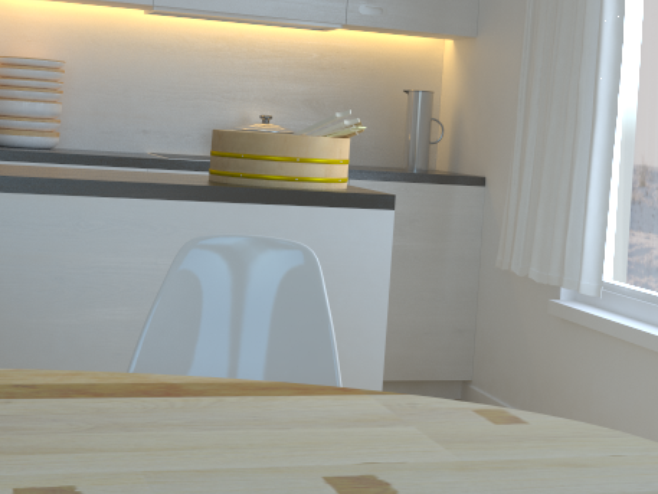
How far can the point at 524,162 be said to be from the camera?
185 inches

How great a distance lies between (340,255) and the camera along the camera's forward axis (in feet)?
10.8

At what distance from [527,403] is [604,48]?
1.44 m

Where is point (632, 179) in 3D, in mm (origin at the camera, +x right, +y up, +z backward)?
(1047, 228, -4339)

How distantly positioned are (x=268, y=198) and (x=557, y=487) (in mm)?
1856

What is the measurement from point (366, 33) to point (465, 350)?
4.90 ft

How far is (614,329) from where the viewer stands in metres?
4.17

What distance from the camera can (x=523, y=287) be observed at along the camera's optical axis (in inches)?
195

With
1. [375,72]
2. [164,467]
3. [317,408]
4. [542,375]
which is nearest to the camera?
[164,467]

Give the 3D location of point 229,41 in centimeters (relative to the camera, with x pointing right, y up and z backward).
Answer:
(-44, 90, -557)

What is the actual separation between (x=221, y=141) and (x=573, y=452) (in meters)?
1.95

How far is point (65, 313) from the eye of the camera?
10.3 feet

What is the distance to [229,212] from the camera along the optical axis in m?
3.21

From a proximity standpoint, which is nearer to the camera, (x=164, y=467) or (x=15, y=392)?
(x=164, y=467)

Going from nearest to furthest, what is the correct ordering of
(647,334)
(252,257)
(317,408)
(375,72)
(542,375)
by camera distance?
(317,408) < (252,257) < (647,334) < (542,375) < (375,72)

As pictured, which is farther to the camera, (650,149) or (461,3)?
(461,3)

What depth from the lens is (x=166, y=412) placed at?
1.74 meters

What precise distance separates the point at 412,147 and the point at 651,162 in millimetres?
1569

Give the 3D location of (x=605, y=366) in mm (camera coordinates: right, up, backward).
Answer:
(933, -403, -4320)

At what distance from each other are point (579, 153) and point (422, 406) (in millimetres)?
2622

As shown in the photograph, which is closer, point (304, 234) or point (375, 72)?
point (304, 234)

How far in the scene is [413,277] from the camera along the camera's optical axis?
17.4ft

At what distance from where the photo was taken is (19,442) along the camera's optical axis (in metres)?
1.55
